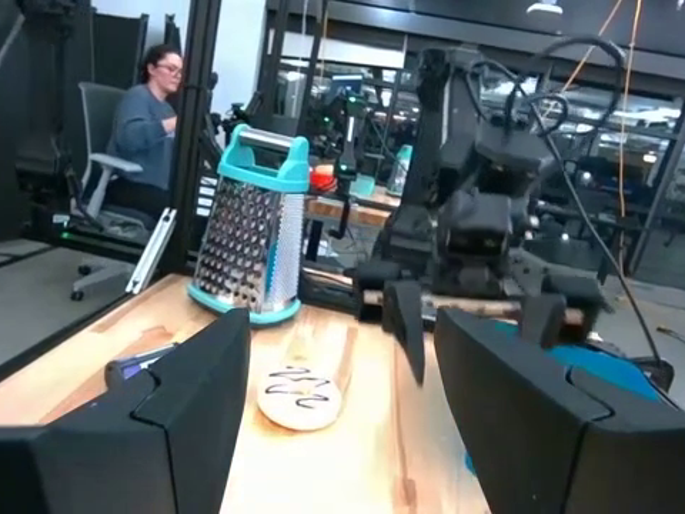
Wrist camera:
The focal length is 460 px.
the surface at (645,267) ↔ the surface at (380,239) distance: 508.7 centimetres
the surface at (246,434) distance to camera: 41.5 centimetres
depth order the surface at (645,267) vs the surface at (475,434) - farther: The surface at (645,267)
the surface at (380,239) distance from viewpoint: 70.0 centimetres
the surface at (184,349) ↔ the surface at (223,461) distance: 2.2 centimetres
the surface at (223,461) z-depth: 8.3 centimetres
